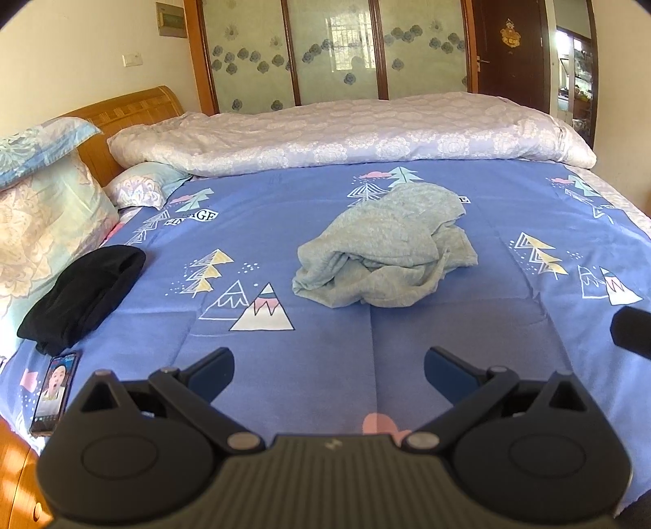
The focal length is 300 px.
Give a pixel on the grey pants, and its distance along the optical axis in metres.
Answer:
(384, 252), 0.359 metres

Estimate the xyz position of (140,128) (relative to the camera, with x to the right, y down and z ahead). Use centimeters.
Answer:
(-85.0, -66.0, 101.2)

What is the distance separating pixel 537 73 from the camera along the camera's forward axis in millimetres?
1622

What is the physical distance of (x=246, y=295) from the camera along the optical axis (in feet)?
1.39

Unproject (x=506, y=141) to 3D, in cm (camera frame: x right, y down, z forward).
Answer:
(52.2, -41.4, 73.9)

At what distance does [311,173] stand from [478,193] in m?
0.45

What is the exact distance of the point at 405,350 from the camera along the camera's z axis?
315 millimetres

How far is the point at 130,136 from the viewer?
0.93m

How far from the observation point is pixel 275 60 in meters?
1.68

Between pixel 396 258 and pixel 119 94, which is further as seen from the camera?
pixel 119 94

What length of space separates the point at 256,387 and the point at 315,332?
0.10 metres

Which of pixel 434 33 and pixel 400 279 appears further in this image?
pixel 434 33

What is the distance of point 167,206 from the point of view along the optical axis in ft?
2.57

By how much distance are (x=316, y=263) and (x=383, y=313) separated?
10.3 cm

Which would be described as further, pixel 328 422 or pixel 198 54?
pixel 198 54

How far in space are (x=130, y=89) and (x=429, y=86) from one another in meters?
1.87

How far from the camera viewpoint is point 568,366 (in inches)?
9.92

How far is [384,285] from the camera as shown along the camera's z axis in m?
0.33
